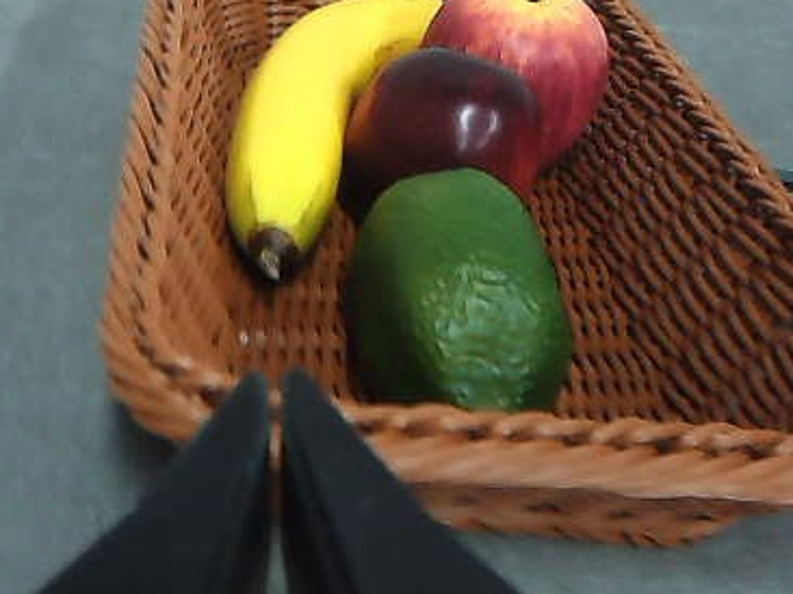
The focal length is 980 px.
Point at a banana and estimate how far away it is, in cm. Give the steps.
Pixel: (304, 111)
Endpoints: (248, 84), (344, 135)
Apparent size = √((344 − 248)² + (135 − 84)²) = 109 px
Actual size ≈ 3.8 cm
Depth = focal length × actual size ÷ apparent size = 980 × 3.8 ÷ 109 = 34.2 cm
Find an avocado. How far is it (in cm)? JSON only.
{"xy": [458, 295], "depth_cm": 24.3}
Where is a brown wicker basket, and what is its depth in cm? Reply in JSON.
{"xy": [198, 317], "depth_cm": 26.1}
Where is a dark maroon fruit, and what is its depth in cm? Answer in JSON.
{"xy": [443, 115], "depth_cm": 30.9}
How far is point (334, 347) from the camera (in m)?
0.292
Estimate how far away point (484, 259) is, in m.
0.250
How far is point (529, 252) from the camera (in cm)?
25.7
